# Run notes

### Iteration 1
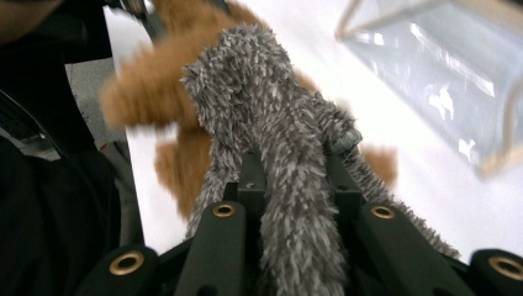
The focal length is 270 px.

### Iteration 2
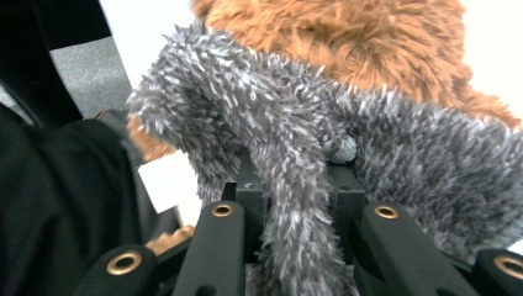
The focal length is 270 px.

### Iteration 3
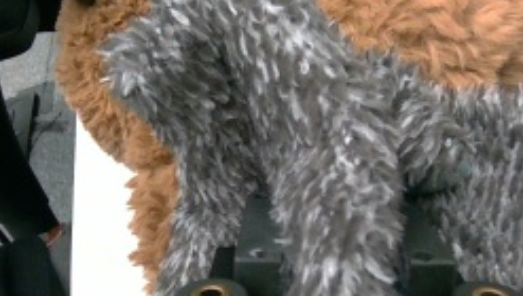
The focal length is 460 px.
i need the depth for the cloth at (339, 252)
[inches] 2.8 in
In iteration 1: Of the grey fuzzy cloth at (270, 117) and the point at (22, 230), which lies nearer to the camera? The grey fuzzy cloth at (270, 117)
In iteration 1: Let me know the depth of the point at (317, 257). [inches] 2.5 in
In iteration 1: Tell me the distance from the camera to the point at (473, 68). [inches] 12.4 in
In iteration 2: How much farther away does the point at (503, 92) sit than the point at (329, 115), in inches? 4.7 in
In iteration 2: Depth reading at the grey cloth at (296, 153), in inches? 2.9 in
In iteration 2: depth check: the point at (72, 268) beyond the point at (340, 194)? Yes
